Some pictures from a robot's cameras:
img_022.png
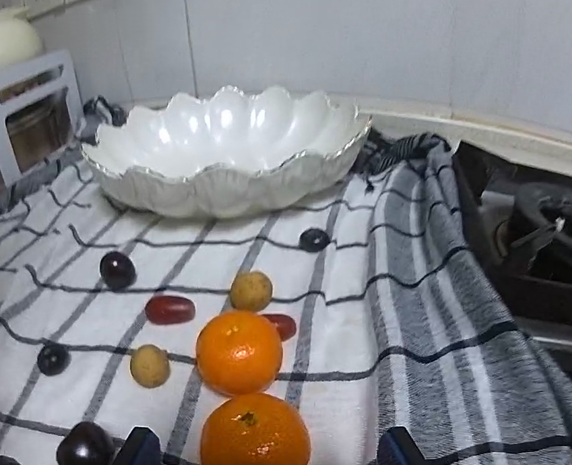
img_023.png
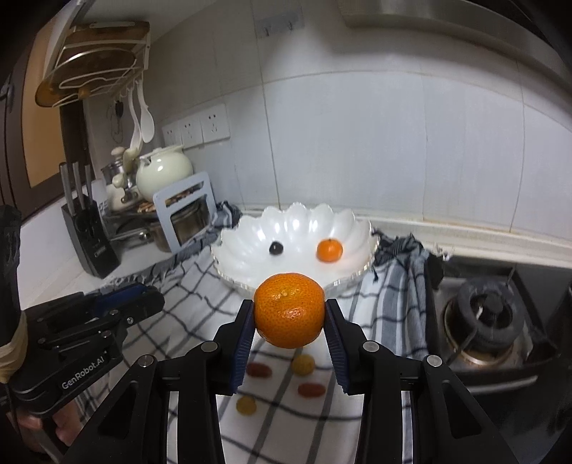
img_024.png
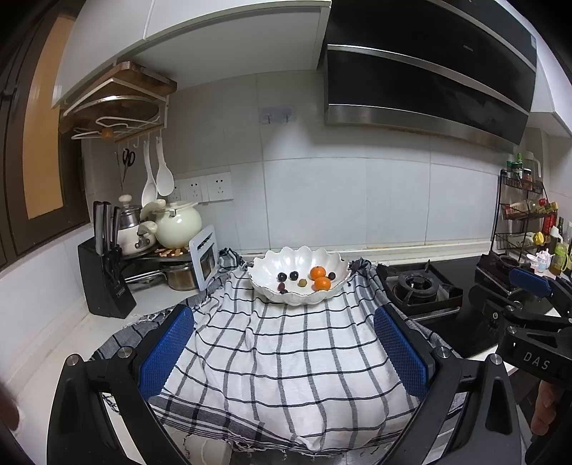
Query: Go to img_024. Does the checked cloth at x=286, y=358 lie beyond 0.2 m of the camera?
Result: Yes
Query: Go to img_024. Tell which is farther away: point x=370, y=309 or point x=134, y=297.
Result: Point x=134, y=297
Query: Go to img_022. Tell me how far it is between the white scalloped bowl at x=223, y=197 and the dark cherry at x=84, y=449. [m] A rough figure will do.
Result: Approx. 0.20 m
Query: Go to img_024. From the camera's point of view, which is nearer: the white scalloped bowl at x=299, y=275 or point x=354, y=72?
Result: Point x=354, y=72
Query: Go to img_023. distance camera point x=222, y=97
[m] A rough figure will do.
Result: Approx. 0.43 m
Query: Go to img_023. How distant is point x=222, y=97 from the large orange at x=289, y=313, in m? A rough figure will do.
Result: Approx. 0.53 m
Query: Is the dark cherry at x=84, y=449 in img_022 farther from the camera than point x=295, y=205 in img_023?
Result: No
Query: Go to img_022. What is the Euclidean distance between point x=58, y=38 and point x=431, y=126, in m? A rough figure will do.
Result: Approx. 0.56 m
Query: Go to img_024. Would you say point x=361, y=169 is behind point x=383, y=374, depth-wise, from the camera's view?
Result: Yes
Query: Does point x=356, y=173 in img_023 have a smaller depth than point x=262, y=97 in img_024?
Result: Yes
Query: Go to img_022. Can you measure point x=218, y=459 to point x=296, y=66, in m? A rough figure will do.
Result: Approx. 0.48 m
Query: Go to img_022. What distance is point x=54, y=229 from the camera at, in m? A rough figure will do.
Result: Approx. 0.37 m
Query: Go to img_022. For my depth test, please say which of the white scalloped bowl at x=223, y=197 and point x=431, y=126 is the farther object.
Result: Point x=431, y=126
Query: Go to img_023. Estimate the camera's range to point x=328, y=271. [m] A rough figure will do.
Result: Approx. 0.37 m
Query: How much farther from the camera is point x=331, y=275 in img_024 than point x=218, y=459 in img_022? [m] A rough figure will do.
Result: 0.48 m
